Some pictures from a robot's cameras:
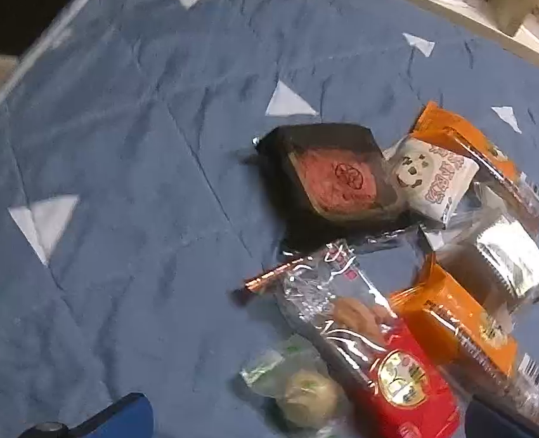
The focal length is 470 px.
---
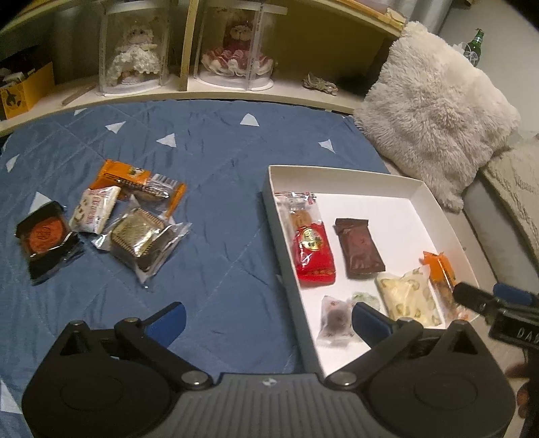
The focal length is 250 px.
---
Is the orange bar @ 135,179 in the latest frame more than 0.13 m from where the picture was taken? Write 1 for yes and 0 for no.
1
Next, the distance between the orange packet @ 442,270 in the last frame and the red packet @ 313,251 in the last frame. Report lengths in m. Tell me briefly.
That's roughly 0.231 m.
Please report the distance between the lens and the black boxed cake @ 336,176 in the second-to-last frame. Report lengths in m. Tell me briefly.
I'd say 0.273 m.
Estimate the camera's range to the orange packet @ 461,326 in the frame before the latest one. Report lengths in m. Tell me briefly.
The orange packet @ 461,326 in the frame before the latest one sits about 0.242 m away.
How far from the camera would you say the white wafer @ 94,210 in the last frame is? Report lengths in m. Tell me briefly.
About 0.240 m from the camera.
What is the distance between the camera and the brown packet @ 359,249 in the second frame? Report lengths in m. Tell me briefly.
That's 0.325 m.
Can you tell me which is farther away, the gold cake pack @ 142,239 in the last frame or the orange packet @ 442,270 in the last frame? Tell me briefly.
The orange packet is farther.
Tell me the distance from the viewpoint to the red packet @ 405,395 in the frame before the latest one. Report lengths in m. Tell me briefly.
Maybe 0.211 m.
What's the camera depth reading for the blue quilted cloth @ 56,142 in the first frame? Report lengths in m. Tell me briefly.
Approximately 0.267 m.
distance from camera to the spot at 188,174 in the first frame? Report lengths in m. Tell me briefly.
The spot at 188,174 in the first frame sits about 0.276 m away.
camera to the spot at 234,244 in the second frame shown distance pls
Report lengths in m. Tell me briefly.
Somewhere near 0.305 m.
